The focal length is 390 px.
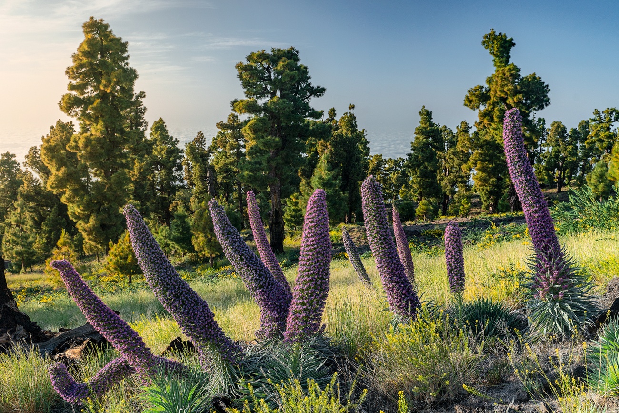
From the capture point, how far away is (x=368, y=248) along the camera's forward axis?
22.4 meters

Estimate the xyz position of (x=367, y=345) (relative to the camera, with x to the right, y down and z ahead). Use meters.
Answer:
(0.52, 1.25, 3.56)

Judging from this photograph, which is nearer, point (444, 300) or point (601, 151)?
point (444, 300)

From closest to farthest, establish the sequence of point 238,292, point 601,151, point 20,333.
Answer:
point 20,333 < point 238,292 < point 601,151

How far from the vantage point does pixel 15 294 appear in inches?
818

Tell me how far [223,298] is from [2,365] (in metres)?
6.58

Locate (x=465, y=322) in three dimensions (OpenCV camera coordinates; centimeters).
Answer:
(141, 105, 357)

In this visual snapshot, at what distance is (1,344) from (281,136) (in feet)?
59.8

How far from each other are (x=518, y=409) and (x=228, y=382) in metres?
1.99

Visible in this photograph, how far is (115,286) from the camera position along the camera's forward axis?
20.4m

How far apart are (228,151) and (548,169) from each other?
3667 centimetres

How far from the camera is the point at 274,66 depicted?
22078mm

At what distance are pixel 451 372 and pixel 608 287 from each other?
98.5 inches

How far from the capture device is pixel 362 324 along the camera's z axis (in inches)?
152

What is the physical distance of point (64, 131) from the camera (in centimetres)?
3281

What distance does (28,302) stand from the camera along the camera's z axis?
1636 cm

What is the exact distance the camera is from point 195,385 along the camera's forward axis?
277 centimetres

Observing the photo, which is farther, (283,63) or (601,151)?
(601,151)

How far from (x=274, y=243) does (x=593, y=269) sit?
772 inches

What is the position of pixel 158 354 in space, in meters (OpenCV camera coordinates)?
(-1.82, 1.78, 4.75)

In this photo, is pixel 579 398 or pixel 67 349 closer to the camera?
pixel 579 398

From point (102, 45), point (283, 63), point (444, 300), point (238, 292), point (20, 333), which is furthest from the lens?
point (102, 45)

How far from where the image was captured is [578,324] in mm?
3287
